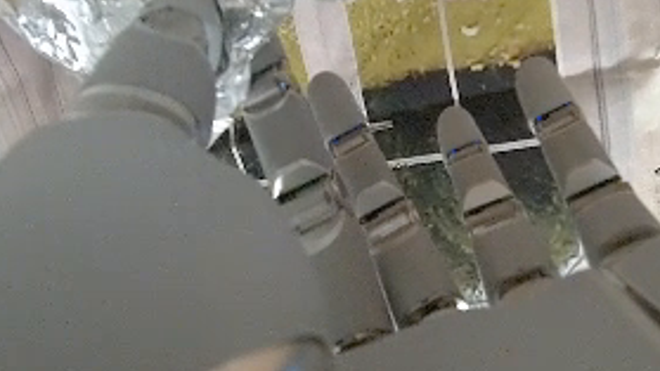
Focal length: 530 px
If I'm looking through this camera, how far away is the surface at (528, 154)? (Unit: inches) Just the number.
14.8
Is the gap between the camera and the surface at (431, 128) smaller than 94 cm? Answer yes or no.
Yes.
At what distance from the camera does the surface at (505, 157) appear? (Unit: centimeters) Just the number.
38.2
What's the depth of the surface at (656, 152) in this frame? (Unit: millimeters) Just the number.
353
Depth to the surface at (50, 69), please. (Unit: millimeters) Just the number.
484
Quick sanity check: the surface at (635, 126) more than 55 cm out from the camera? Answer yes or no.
No.
